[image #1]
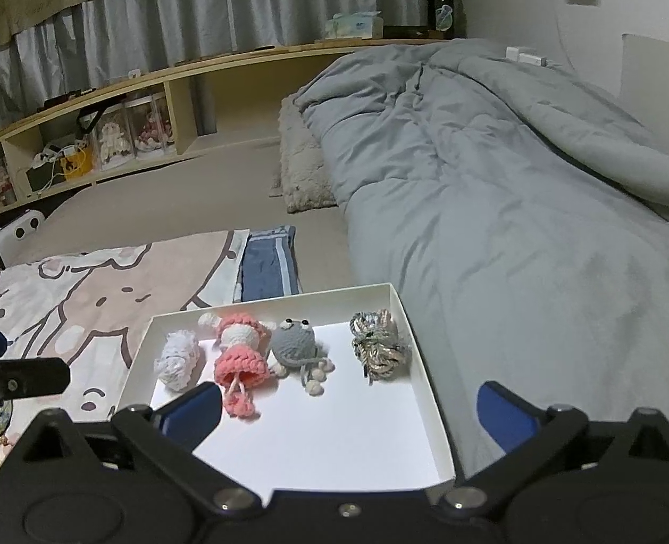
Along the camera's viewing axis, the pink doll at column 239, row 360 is 401 mm out.
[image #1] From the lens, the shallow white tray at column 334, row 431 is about 369 mm away.
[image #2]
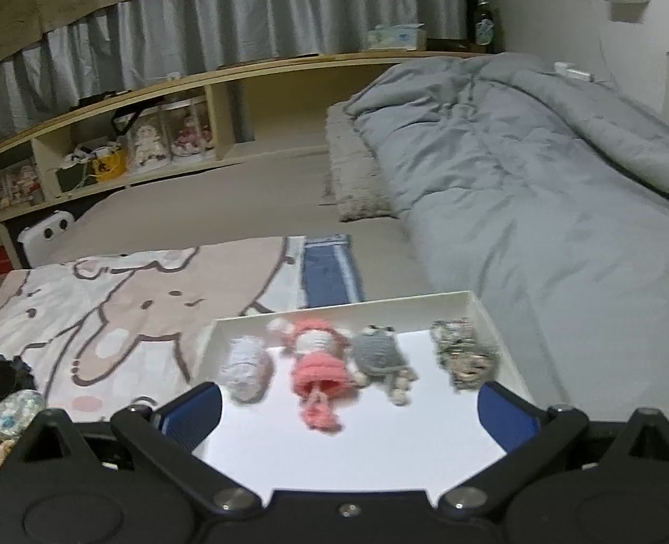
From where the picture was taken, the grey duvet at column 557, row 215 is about 425 mm away.
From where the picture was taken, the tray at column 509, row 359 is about 352 mm away.
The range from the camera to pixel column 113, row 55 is 1236 mm.
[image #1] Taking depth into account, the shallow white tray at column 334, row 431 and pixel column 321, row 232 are 458 mm apart.
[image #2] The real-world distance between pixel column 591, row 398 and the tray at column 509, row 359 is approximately 104 mm.
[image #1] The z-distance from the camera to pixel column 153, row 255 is 692 mm.
